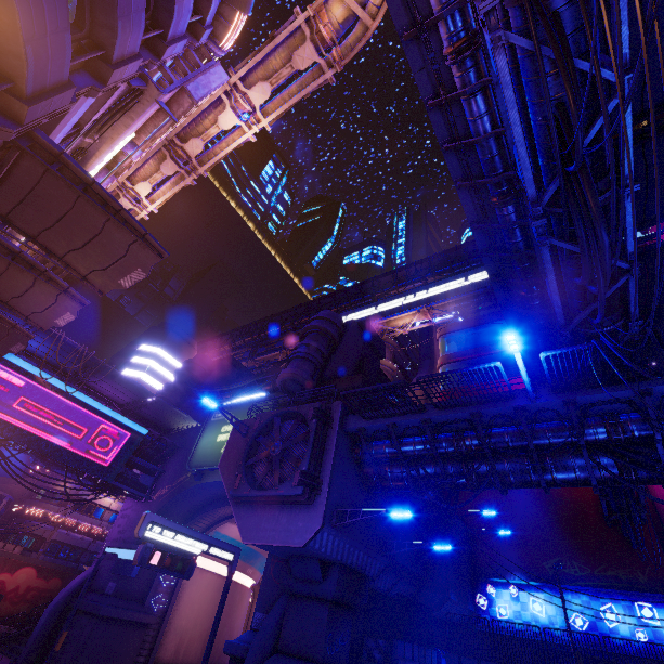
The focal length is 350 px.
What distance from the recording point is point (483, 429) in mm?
13795

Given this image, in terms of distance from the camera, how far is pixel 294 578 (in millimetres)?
15070

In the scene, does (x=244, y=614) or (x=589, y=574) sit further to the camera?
(x=244, y=614)

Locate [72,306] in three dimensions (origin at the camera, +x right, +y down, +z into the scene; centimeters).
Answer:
(-1002, -99, 1320)

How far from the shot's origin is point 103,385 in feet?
81.3

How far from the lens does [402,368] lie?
58114 mm

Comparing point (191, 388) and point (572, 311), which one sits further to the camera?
point (191, 388)

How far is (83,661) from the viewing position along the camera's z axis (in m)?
21.0

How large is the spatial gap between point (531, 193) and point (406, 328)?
136 ft

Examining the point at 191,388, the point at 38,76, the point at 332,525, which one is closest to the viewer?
the point at 38,76

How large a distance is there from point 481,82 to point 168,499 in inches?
1233

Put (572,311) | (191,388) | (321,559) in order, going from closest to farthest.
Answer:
(572,311), (321,559), (191,388)

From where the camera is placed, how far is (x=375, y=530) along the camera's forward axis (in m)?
16.2

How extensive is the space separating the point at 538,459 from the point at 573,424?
187 cm

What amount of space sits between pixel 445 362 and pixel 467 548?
19.4 meters

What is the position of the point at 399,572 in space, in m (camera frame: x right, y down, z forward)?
(3.83, 13.78, 19.81)

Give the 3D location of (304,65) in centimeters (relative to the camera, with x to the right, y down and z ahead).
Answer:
(-123, -1199, 1567)

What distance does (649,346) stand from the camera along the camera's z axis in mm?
9921

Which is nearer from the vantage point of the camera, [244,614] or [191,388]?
[191,388]

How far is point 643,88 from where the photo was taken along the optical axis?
10955 millimetres

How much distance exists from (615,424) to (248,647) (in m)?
18.0

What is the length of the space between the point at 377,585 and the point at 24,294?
70.9 feet

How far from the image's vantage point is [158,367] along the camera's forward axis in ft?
187
